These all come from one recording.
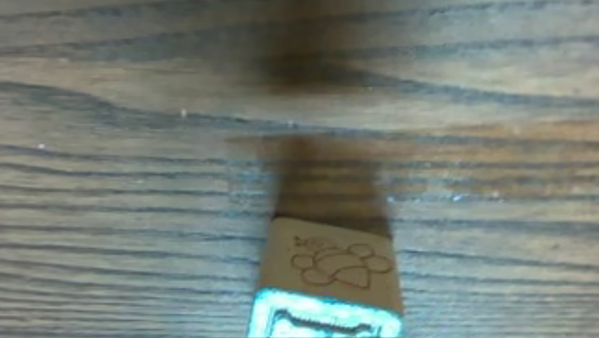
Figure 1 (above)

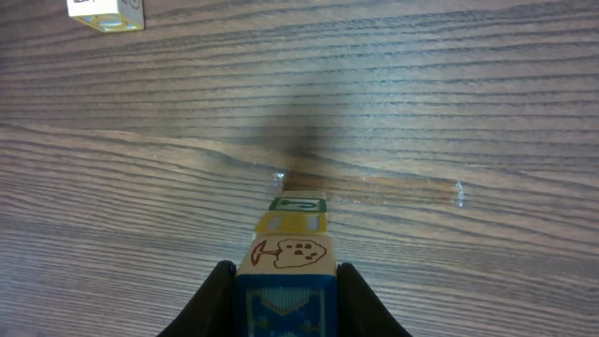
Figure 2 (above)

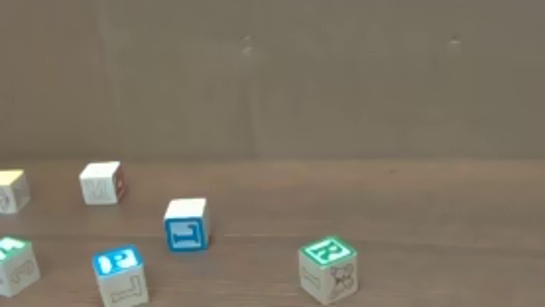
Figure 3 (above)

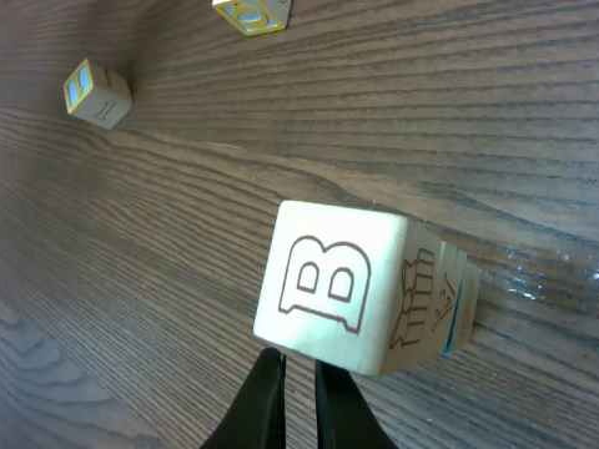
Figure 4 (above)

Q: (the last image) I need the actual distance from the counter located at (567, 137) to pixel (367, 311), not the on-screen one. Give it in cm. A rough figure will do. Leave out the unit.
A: 12
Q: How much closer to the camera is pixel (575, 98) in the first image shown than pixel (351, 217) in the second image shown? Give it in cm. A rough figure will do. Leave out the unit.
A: 8
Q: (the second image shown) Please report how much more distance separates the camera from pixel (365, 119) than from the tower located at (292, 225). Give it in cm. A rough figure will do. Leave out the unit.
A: 8
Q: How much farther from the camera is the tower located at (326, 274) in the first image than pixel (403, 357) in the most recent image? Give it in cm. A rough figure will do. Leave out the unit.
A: 4
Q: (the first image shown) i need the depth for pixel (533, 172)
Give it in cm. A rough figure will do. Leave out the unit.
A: 14
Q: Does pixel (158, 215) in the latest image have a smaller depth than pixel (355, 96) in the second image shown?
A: no
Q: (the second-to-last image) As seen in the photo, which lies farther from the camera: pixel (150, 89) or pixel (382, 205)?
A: pixel (150, 89)
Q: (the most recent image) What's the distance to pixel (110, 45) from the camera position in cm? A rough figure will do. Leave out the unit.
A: 33
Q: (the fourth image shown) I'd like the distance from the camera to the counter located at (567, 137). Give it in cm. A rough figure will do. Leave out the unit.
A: 14
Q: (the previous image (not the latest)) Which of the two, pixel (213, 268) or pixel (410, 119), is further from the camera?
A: pixel (410, 119)
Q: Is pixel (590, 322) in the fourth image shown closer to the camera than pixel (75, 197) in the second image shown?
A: yes
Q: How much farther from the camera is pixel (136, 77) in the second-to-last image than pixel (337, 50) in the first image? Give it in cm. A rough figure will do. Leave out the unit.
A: 52
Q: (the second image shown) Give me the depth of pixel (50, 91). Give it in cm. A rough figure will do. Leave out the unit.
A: 21
